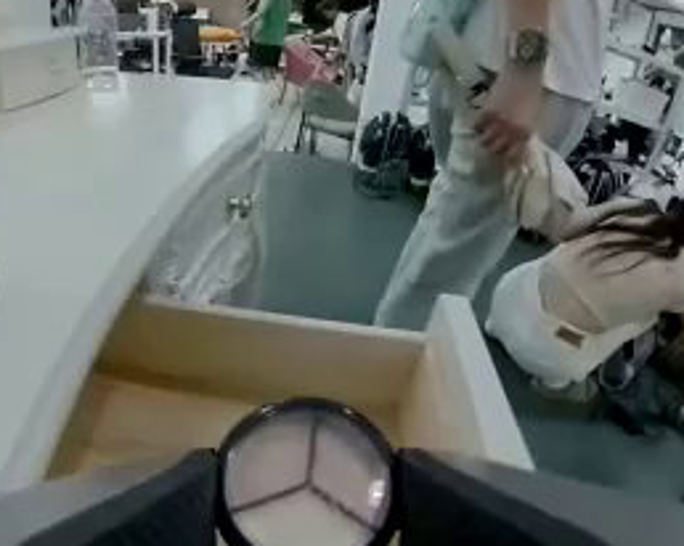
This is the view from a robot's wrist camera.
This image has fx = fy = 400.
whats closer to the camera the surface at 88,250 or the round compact the round compact
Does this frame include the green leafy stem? No.
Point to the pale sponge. I can't see the pale sponge here.
